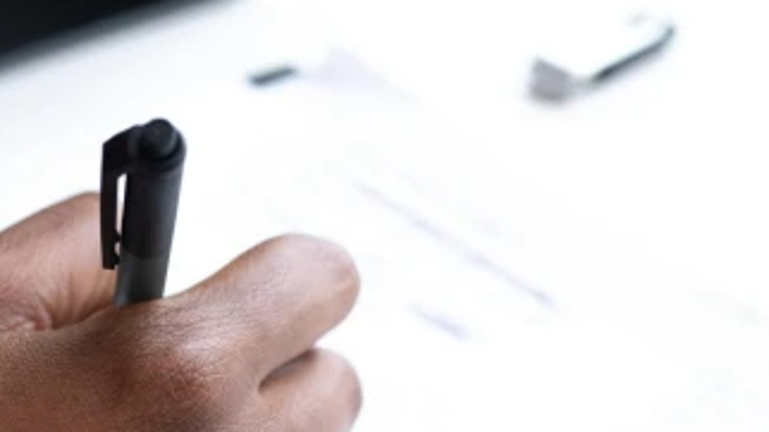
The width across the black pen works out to 1.3 cm.
